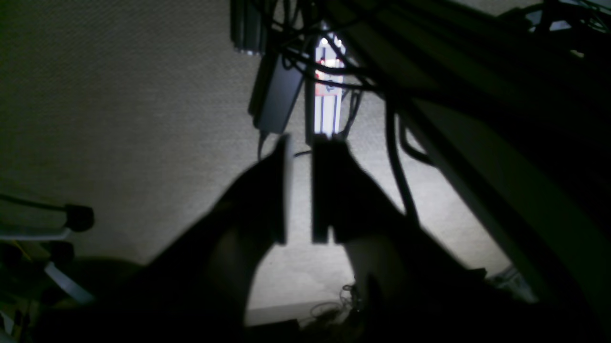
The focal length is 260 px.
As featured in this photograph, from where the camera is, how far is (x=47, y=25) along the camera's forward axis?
51.1 cm

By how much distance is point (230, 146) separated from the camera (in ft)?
2.449

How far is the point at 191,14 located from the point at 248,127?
28.5cm

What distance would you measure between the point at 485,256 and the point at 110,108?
174.6 centimetres

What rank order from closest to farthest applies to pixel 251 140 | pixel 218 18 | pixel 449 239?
pixel 218 18, pixel 251 140, pixel 449 239

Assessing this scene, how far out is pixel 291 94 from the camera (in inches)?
25.20

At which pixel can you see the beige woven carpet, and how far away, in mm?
(119, 119), 652 mm

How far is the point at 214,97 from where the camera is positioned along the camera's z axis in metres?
0.651

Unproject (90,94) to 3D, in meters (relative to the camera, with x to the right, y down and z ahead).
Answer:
(-0.519, -0.190, 0.605)

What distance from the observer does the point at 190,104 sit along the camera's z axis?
65.3 centimetres

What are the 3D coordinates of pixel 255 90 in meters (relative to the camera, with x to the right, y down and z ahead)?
(-0.140, -0.211, 0.653)

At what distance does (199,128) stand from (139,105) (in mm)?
144

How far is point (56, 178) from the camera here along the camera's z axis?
0.735m

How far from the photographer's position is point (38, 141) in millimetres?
660

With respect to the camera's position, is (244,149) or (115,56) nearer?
(115,56)

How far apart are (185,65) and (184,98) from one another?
85 millimetres

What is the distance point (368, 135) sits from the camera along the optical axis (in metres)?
0.809
